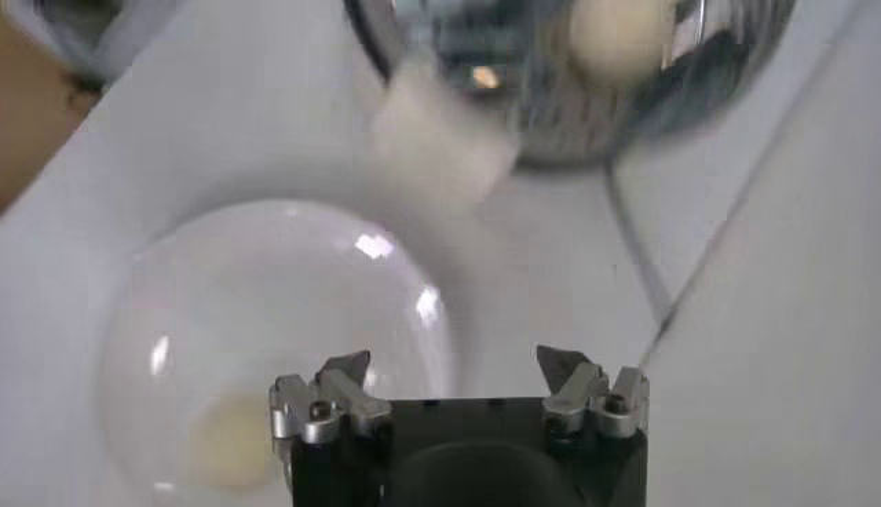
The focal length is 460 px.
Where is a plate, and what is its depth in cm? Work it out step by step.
Location: (280, 285)
Endpoints: (109, 448), (404, 251)
Size in pixels = sqrt((404 - 109)**2 + (448 - 251)**2) = 355 px
Real size ~ 30.5 cm
Depth = focal length * real size / size in pixels = 460 * 30.5 / 355 = 39.5 cm
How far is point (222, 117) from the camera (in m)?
0.414
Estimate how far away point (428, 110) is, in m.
0.254
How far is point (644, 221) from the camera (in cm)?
52.0
